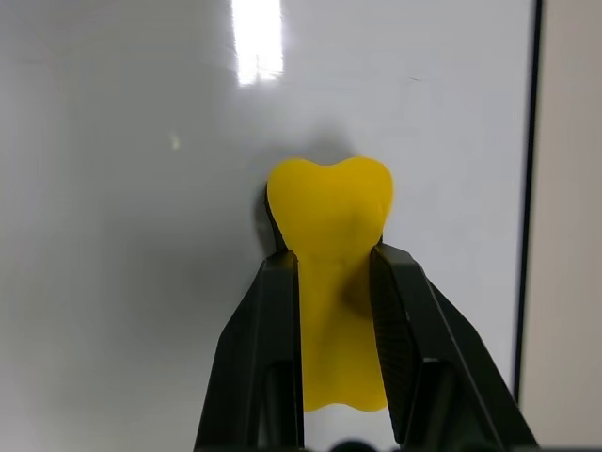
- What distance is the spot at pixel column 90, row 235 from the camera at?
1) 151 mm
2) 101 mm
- 2) 101 mm
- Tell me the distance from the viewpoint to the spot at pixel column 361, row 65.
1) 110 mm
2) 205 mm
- 1) 110 mm
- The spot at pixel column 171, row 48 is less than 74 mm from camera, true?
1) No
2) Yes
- 1) No
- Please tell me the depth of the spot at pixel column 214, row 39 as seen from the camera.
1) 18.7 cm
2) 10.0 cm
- 2) 10.0 cm
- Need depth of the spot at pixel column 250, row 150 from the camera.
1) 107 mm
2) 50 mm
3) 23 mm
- 1) 107 mm
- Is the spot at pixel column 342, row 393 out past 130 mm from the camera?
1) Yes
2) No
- 2) No
